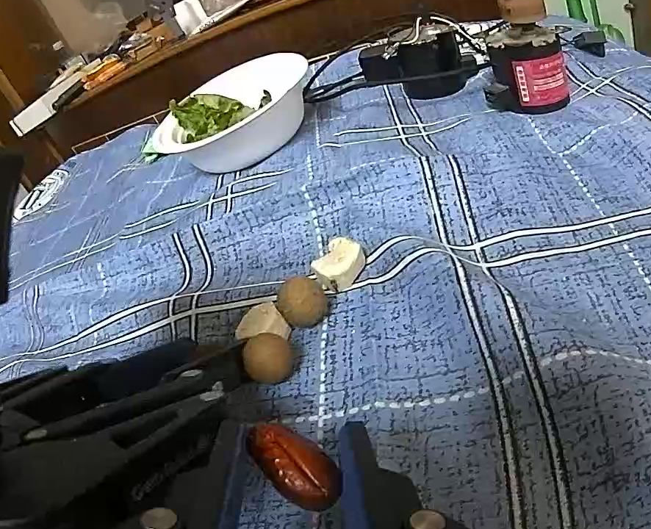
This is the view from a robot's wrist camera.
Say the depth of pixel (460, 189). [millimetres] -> 222 millimetres
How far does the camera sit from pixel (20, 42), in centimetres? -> 92.4 centimetres
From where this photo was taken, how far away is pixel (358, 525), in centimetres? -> 7.7 centimetres
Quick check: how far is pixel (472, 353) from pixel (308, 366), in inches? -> 2.6 inches
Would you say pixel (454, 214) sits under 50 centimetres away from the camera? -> yes
